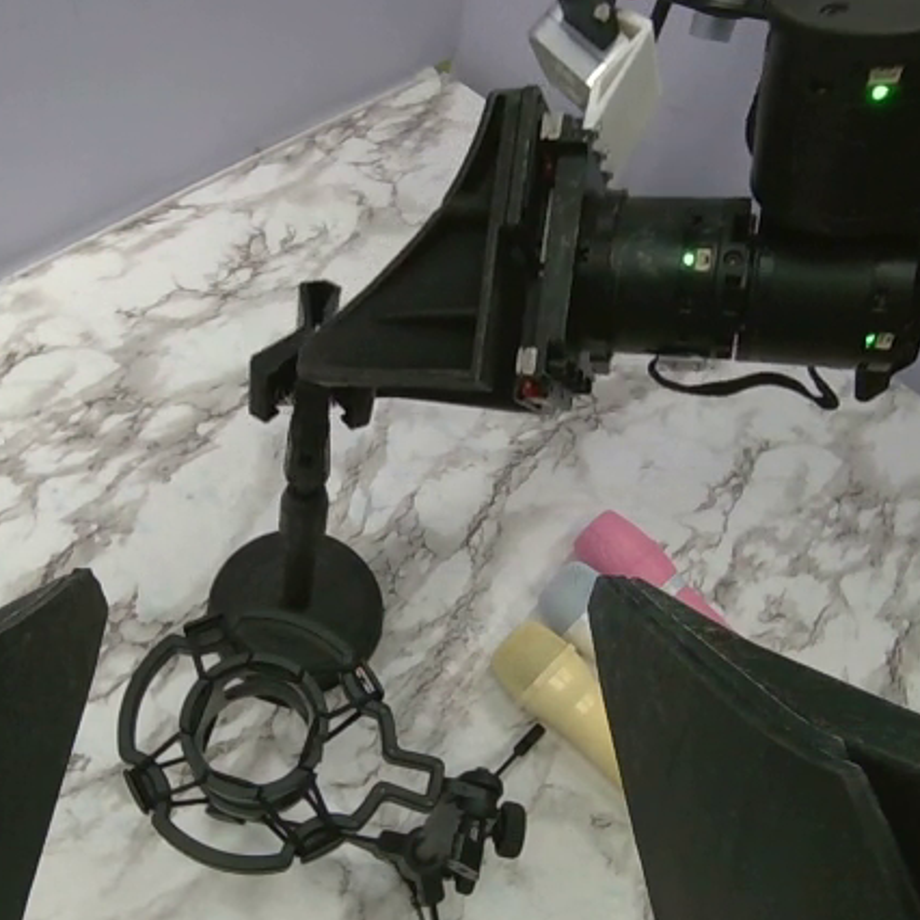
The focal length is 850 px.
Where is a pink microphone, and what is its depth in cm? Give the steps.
Pixel: (614, 547)
Edge pixels: (586, 529), (718, 612)
Span in pixels = √((718 − 586)² + (612 − 529)²) = 156 px
Physical span ≈ 10.0 cm
Distance = focal length × physical span / span in pixels = 850 × 10.0 / 156 = 54.5 cm
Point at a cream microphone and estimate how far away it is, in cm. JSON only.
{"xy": [538, 666], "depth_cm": 49.0}
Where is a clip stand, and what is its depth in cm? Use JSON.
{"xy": [303, 571], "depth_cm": 47.8}
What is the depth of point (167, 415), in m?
0.610
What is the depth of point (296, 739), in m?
0.497
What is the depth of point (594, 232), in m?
0.288
